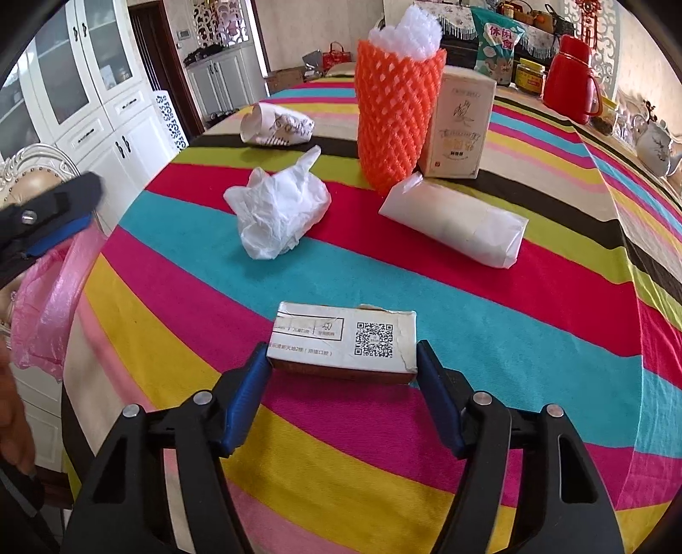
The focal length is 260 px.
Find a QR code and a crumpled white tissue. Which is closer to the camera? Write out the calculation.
QR code: pixel (374, 340), depth ≈ 11.3 cm
Crumpled white tissue: pixel (277, 214), depth ≈ 14.8 cm
Comparison: 11.3 < 14.8
Closer: QR code
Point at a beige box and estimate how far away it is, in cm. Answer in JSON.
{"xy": [462, 128], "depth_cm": 16.8}
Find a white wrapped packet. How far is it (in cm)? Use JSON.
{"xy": [455, 223], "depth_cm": 14.7}
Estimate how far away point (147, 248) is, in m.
0.202
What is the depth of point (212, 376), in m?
0.127
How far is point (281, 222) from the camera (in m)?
0.152
